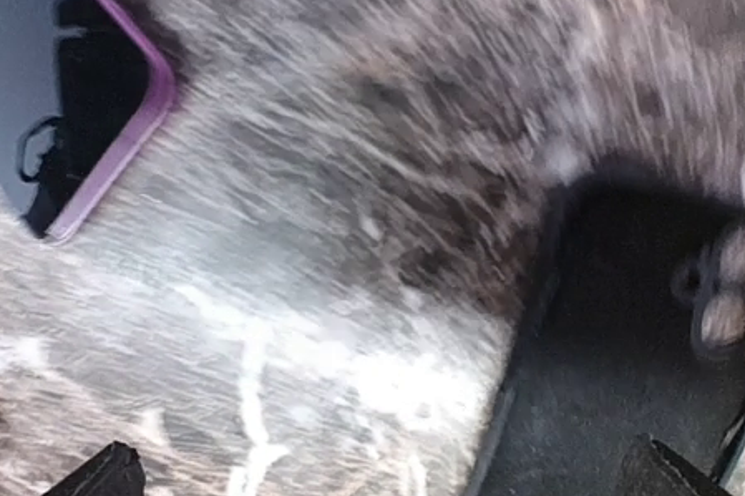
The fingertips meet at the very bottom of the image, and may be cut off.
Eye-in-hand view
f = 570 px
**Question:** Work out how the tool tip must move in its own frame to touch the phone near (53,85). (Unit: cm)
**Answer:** left by 9.9 cm; up by 5.3 cm; forward by 8.6 cm

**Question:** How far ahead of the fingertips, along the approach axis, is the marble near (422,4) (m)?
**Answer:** 0.084 m

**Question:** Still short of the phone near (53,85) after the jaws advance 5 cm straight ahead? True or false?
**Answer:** true

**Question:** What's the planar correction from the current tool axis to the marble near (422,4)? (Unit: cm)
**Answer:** right by 0.9 cm; up by 7.1 cm

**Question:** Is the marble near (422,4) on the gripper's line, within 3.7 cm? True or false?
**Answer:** false

